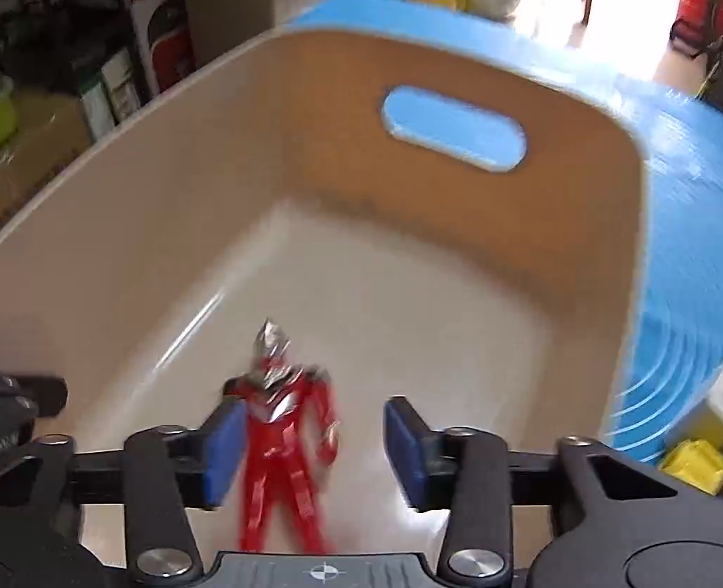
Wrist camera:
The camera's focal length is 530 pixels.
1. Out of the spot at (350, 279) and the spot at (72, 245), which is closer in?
spot at (72, 245)
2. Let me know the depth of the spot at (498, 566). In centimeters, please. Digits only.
5.9
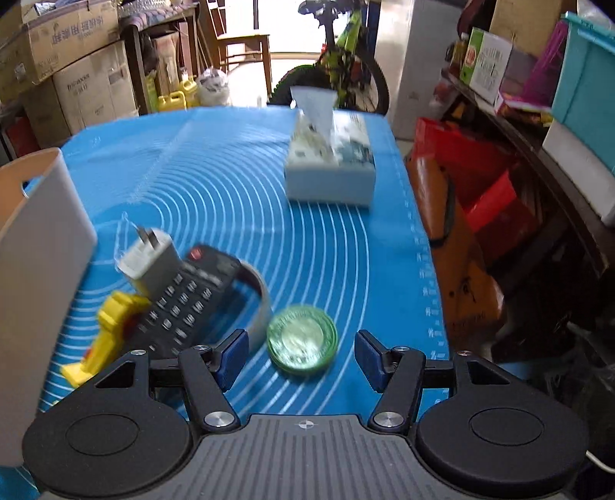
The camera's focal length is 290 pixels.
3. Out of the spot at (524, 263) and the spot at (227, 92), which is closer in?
spot at (524, 263)
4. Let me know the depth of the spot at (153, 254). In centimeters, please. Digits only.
18.8
